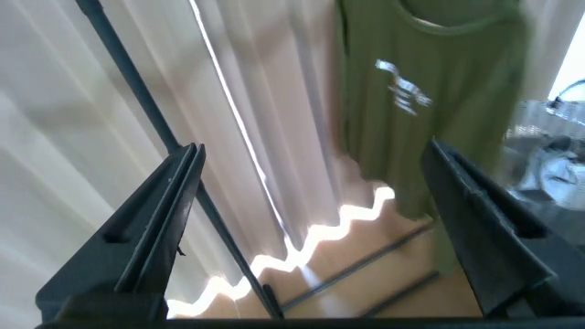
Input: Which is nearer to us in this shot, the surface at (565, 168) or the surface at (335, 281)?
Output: That would be the surface at (565, 168).
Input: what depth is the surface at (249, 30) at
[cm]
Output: About 59.6 cm from the camera.
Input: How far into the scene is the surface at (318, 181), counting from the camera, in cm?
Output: It's about 91.5 cm away.
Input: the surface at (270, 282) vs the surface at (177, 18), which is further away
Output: The surface at (270, 282) is farther.
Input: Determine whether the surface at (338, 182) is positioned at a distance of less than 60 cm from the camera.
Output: no
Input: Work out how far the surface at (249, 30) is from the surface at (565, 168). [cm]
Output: Around 79.6 cm.
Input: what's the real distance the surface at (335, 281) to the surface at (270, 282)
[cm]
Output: My estimate is 23.4 cm.
